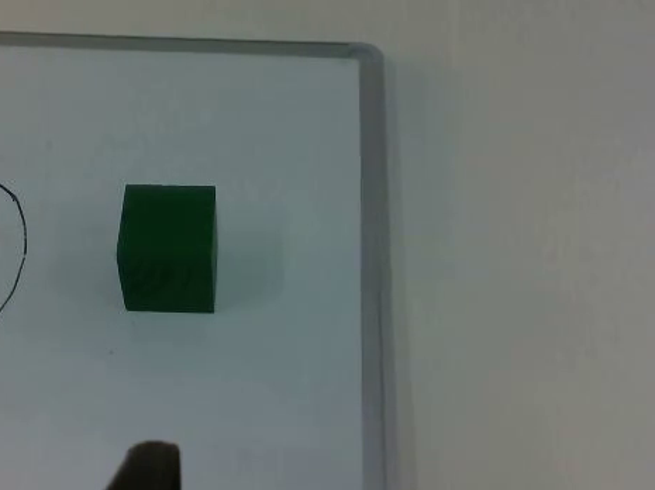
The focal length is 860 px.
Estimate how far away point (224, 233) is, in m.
0.504
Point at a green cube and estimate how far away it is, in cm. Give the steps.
Location: (166, 235)
Edge pixels: (166, 186), (166, 311)
Size in pixels = 311 - 186 = 125 px
Physical size ≈ 6.8 cm
Distance = focal length × physical size / size in pixels = 860 × 6.8 / 125 = 46.8 cm
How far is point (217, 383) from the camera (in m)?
0.438
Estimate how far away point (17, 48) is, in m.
0.627
